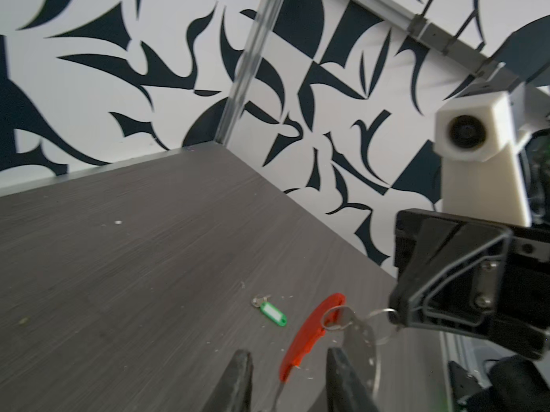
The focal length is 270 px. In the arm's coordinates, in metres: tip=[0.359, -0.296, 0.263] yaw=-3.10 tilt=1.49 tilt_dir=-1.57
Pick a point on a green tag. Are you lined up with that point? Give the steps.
Green tag: pixel (271, 311)
Where the gripper would land if lowered straight down: below the image
Error right in the image ≈ 0.091 m
Error up in the image ≈ 0.227 m
Image right, in the arm's axes = (cos(yaw), sin(yaw)) = (cos(-3.10), sin(-3.10)) = (-0.999, -0.042)
Image up, in the arm's axes = (-sin(yaw), cos(yaw)) = (0.042, -0.999)
Move = error right × image right + error up × image up = 0.091 × (-0.999, -0.042) + 0.227 × (0.042, -0.999) = (-0.081, -0.231) m
Goal = tip + move = (0.359, -0.296) + (-0.081, -0.231) = (0.278, -0.527) m
Distance to move = √((-0.081)² + (-0.231)²) = 0.245 m
Lined up (within 0.02 m)? 0.245 ≥ 0.02, so no
